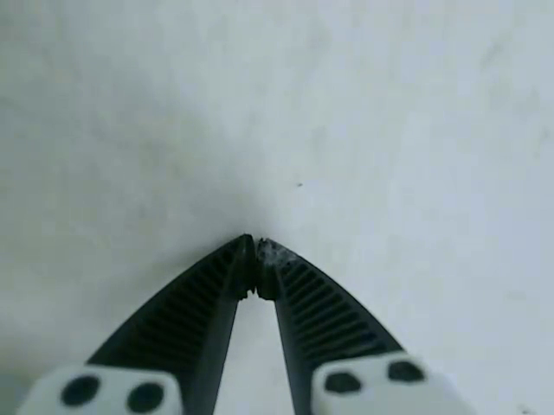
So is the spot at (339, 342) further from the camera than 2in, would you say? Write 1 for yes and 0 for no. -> 1
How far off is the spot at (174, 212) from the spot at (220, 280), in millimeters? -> It's about 38mm.
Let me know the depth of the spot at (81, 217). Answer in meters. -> That's 0.13m.
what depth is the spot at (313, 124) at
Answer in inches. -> Around 5in.
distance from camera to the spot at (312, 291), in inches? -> Somewhere near 4in.
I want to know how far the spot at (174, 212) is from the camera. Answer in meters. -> Maybe 0.13m.
